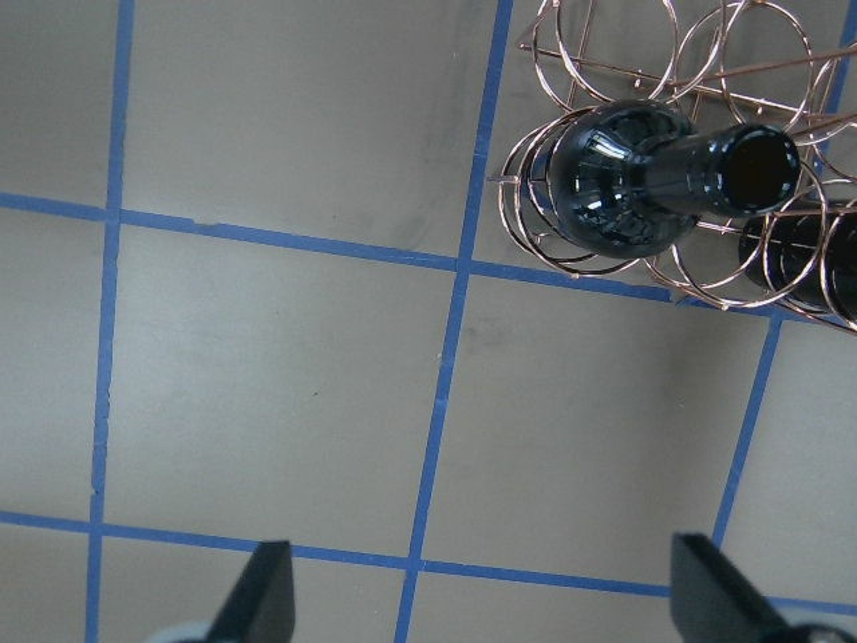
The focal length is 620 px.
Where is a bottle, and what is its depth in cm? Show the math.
Position in the image: (632, 174)
Edges: (653, 102), (689, 230)
Apparent size = sqrt((689 - 653)^2 + (230 - 102)^2) = 133 px
Physical size ≈ 5.8 cm
Distance from the camera = focal length * physical size / apparent size = 620 * 5.8 / 133 = 27.0 cm
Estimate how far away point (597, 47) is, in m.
0.416
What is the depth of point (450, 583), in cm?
49.2
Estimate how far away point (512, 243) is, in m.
0.440
